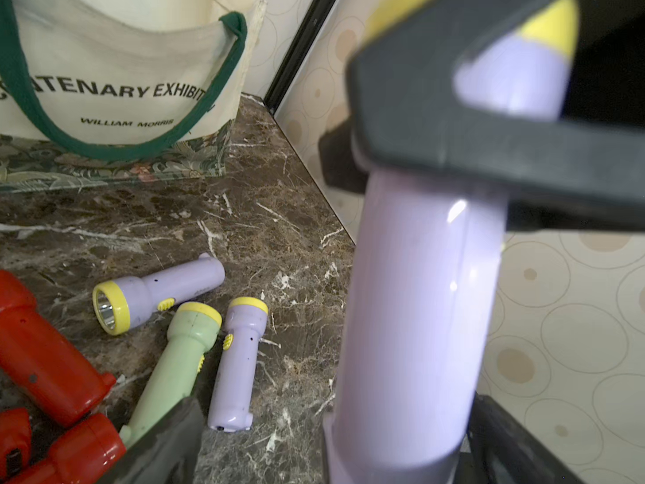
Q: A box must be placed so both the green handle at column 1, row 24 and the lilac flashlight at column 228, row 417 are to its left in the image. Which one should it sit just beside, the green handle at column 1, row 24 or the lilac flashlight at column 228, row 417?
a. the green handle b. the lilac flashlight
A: b.
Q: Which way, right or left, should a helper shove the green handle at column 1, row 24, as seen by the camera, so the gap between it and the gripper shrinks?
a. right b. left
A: a.
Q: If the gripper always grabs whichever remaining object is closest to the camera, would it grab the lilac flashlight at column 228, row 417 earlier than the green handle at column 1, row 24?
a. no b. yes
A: a.
